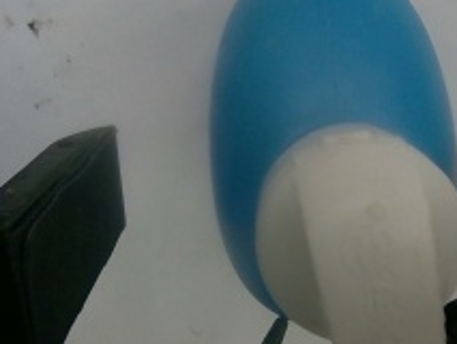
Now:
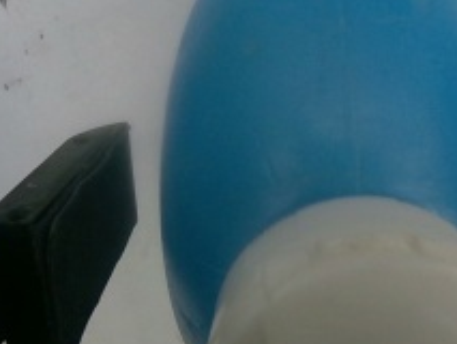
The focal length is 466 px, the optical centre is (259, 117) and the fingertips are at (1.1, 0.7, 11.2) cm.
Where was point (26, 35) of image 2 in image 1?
[55, 60]
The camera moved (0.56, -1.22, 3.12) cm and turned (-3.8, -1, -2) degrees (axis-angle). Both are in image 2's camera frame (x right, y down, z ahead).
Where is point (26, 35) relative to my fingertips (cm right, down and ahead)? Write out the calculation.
Match in image 1: (55, 60)
Lens distortion: small
Corrected for the turn = (55, 60) rotated by (3.8, 1, 2) degrees = (65, 22)
Shift in x = 65 − 26 = 39 px
Pixels from centre = 65 − 259 = -194 px
Depth = (focal length × move right − pixels from centre × move ahead) / shift = (466 × 0.56 − (-194) × 3.12) / 39 = (260.96 − (-605.28)) / 39 = 866.24 / 39 = 22.2 cm
Right of the camera = (x − centre x) × depth / focal length = (26 − 259) × 22.2 / 466 = -11.1 cm
Down from the camera = (y − centre y) × depth / focal length = (35 − 117) × 22.2 / 466 = -3.9 cm
From the fingertips = (right, down, depth) − fingertips = (-11.1, -3.9, 22.2) − (1.1, 0.7, 11.2) = (-12.2, -4.6, 11.0) cm
Between the fingers? no
